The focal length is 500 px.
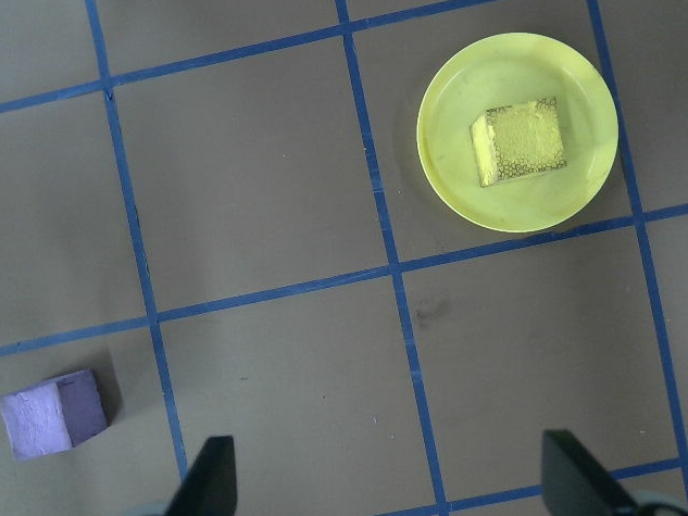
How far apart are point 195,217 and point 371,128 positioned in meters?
0.192

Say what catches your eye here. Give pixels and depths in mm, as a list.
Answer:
- purple block (52, 414): 442 mm

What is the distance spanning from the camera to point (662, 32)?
47.3cm

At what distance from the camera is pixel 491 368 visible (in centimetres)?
48.5

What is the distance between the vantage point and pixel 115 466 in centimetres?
50.2

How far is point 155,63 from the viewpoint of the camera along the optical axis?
0.492 metres

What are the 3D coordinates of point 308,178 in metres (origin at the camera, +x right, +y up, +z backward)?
(-0.035, 0.077, -0.489)

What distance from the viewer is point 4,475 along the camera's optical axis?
1.662ft

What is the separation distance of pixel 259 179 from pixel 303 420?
0.240 metres

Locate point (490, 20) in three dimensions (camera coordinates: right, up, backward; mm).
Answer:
(141, 228, -479)

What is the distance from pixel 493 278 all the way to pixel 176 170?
1.071 feet

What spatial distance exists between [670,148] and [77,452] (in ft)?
2.135

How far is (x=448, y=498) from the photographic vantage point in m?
0.489

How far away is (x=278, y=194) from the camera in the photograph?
1.608 ft

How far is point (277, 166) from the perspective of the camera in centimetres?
48.9
